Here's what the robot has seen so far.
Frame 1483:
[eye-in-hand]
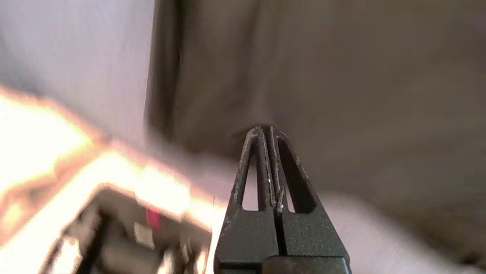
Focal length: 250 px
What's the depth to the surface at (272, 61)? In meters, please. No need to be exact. I'd estimate 0.15 metres.
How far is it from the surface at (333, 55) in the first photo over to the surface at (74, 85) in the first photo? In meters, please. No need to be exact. The distance is about 0.19 metres.
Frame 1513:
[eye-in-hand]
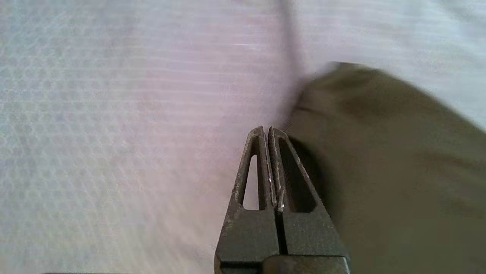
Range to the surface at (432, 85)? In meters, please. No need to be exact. Around 0.20 metres.
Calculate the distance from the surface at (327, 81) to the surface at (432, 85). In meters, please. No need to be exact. approx 0.10 metres
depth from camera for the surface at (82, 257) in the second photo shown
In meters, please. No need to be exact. That's 0.17 metres.
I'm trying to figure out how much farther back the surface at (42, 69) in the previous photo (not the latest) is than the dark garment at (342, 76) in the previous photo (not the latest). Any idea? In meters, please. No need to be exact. Estimated 0.05 metres.
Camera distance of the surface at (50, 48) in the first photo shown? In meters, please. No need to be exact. It's roughly 0.18 metres from the lens.
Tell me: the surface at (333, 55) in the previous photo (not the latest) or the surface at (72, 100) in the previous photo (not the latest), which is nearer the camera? The surface at (333, 55) in the previous photo (not the latest) is closest.
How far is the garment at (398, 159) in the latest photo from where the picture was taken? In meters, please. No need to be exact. Its depth is about 0.17 metres.
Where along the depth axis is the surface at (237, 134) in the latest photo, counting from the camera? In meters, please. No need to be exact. The surface at (237, 134) in the latest photo sits about 0.18 metres away.
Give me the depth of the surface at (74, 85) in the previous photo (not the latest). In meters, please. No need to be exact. Close to 0.19 metres.
